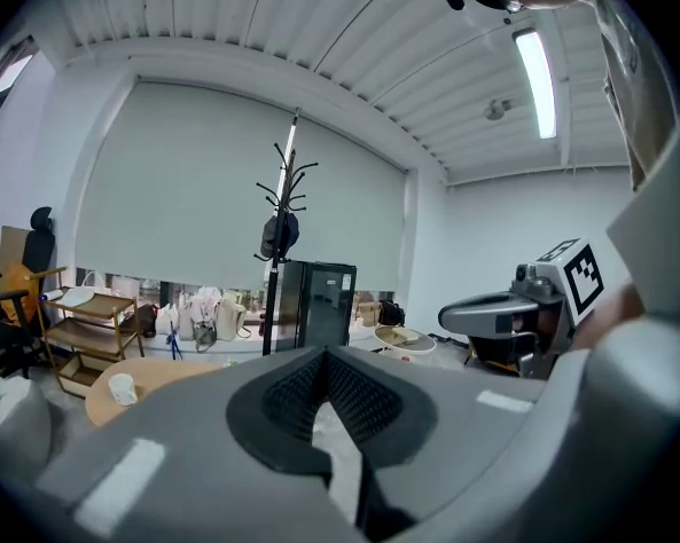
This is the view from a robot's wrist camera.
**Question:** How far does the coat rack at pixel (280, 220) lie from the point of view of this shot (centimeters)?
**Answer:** 94.0 cm

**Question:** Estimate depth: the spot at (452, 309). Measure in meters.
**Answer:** 0.178 m

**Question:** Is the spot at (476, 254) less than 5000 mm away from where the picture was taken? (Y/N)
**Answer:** Y

